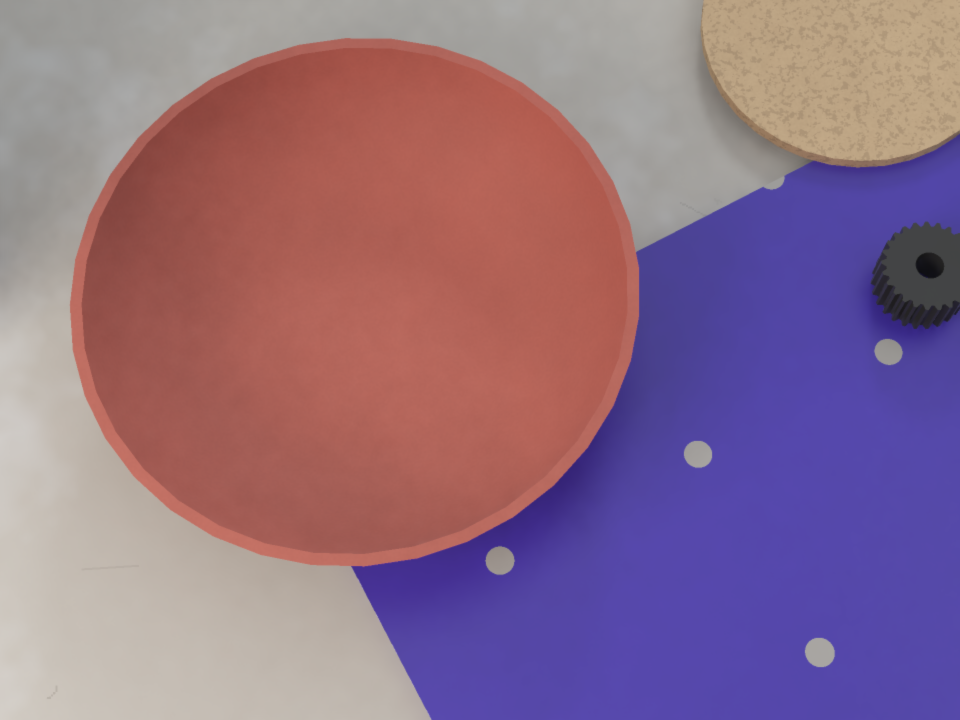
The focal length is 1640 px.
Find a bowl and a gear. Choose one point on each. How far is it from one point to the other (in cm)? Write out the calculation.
Bowl: pixel (354, 302), depth ≈ 44.7 cm
Gear: pixel (907, 282), depth ≈ 43.4 cm
Offset in the image plane ≈ 14.8 cm
Depth offset = 44.7 - 43.4 = 1.3 cm
Distance = √(offset in the image plane² + depth offset²) = √(14.8² + 1.3²) = 14.9 cm
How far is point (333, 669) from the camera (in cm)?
42.0
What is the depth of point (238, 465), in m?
0.425
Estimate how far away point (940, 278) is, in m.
0.435
